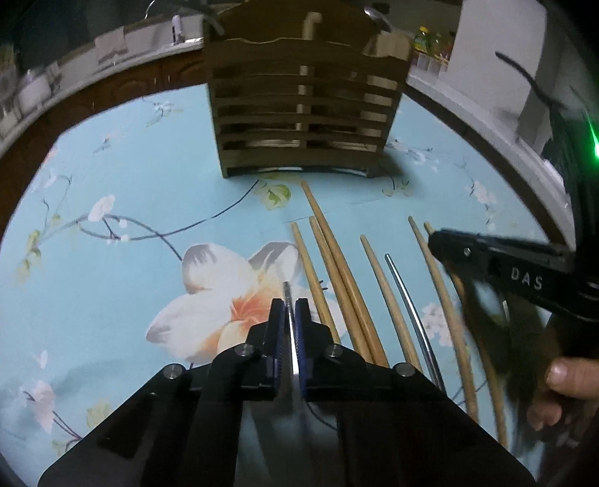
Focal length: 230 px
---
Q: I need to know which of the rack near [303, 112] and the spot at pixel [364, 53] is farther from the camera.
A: the rack near [303, 112]
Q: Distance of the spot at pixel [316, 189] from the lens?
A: ~18.7 cm
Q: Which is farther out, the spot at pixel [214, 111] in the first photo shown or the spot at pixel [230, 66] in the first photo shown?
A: the spot at pixel [214, 111] in the first photo shown
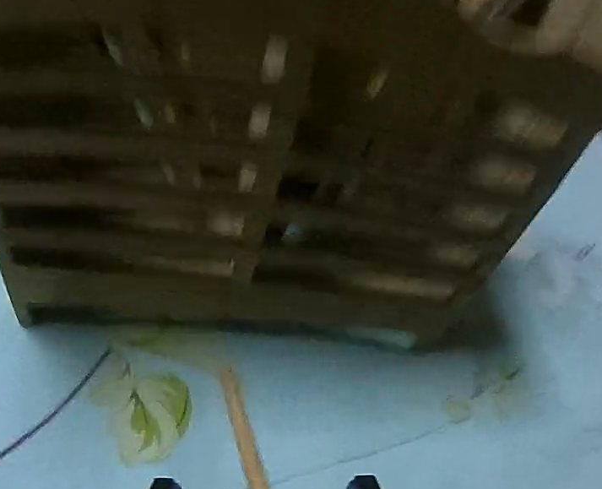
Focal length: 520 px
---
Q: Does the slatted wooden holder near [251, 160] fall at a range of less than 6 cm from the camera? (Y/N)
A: N
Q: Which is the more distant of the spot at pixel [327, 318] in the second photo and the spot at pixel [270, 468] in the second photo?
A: the spot at pixel [327, 318] in the second photo
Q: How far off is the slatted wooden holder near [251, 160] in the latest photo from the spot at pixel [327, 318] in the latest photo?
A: ~6.5 cm
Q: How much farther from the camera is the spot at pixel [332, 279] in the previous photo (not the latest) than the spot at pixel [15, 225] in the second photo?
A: 2.3 cm
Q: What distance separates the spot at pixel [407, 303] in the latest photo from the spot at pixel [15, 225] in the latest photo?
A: ~11.4 cm
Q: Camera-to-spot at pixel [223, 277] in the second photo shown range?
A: ~14.1 cm
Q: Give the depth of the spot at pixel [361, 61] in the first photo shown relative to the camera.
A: ~11.8 cm
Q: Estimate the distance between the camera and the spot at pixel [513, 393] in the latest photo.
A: ~17.4 cm
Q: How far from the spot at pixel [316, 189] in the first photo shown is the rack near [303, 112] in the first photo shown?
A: ~6.3 cm
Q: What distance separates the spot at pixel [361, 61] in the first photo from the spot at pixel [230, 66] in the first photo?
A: ~8.7 cm
